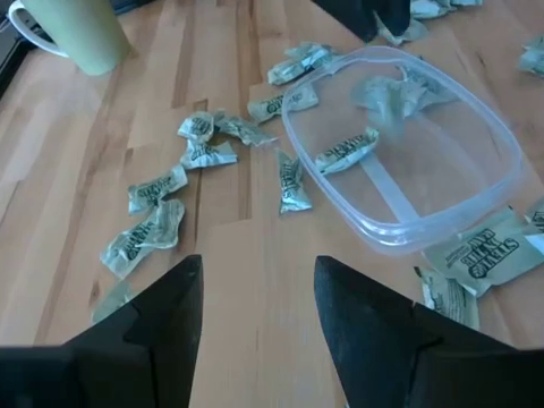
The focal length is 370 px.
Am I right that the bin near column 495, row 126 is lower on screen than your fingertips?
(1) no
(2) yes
(1) no
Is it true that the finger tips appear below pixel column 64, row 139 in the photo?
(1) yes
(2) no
(1) yes
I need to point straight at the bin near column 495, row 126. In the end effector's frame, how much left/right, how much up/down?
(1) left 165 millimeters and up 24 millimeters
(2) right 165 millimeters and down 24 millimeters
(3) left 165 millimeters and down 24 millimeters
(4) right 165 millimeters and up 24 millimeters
(4) right 165 millimeters and up 24 millimeters
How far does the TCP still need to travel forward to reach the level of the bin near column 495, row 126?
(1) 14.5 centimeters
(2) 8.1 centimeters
(1) 14.5 centimeters
